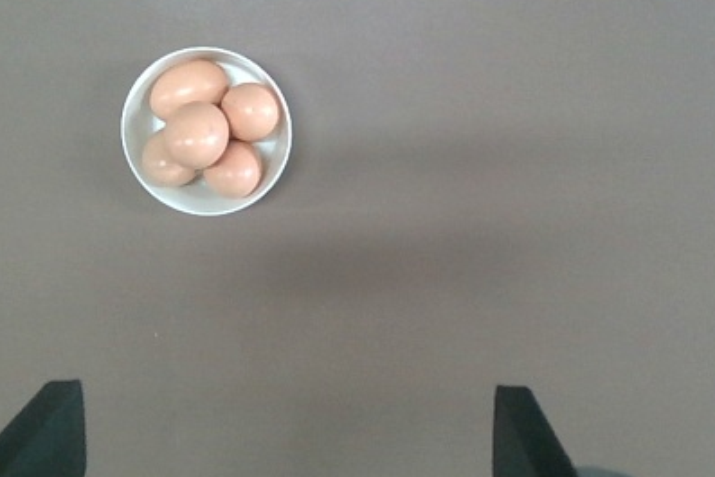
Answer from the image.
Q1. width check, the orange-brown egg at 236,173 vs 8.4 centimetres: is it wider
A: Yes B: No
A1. B

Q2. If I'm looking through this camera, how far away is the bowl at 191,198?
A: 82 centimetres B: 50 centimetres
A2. B

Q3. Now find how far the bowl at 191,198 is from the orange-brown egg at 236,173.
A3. 4 centimetres

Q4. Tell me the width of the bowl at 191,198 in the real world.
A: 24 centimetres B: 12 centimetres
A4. B

